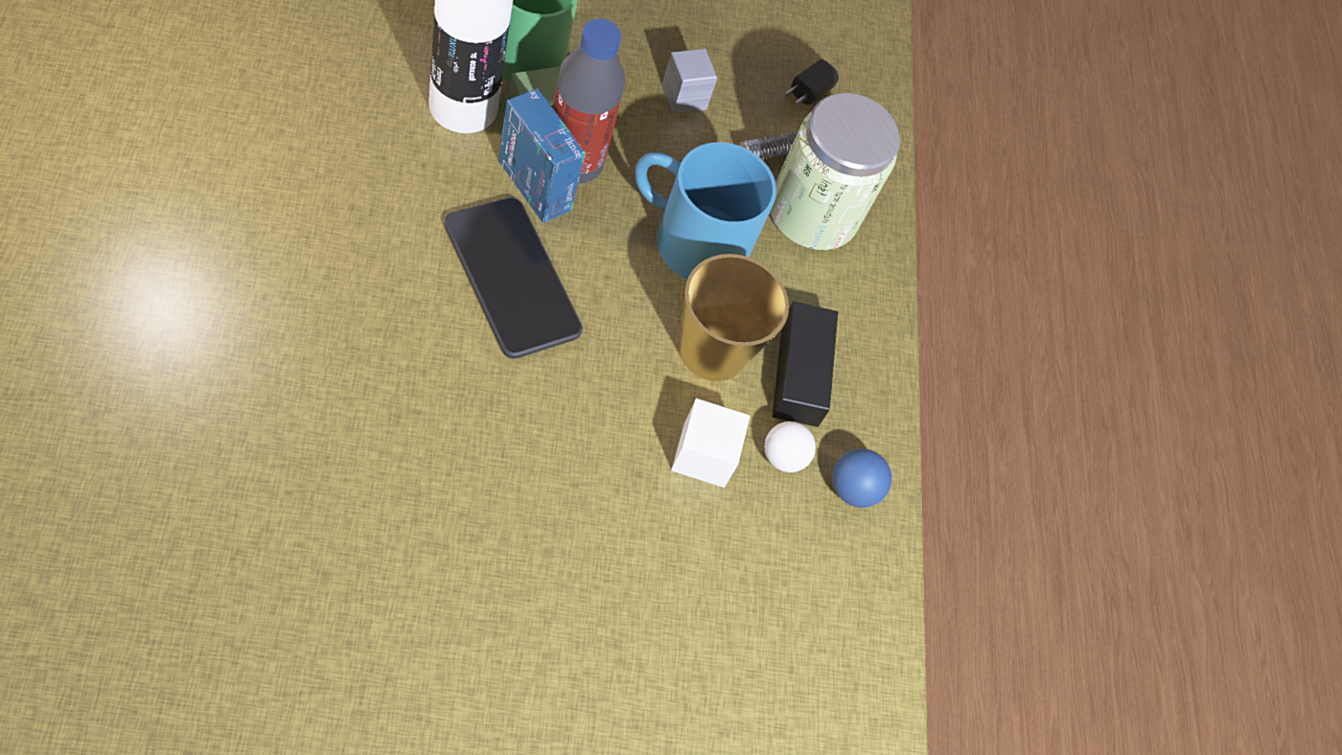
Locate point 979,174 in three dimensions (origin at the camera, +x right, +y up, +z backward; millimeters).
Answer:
(525, 345, -2257)

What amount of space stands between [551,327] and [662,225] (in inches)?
5.25

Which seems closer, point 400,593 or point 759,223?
point 400,593

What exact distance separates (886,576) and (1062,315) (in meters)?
1.241

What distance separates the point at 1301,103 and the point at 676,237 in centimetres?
188.6

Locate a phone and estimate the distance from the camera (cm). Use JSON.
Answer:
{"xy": [513, 277], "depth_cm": 107.9}

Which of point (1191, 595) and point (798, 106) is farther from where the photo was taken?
point (1191, 595)

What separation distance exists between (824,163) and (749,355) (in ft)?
0.564

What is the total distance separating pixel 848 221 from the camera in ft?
3.690

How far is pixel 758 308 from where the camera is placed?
1.068 metres

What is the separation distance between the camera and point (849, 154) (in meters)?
1.062

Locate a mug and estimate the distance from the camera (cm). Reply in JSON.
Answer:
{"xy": [715, 192], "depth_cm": 113.8}

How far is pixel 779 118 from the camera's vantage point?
1.226 meters

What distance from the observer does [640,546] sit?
1001 millimetres

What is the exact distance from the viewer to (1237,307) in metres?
2.234

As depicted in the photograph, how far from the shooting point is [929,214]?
7.199 feet

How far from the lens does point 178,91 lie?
1.108 m

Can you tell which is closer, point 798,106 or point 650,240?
point 650,240

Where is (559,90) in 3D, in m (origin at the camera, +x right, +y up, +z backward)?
(-0.090, 0.231, -1.065)
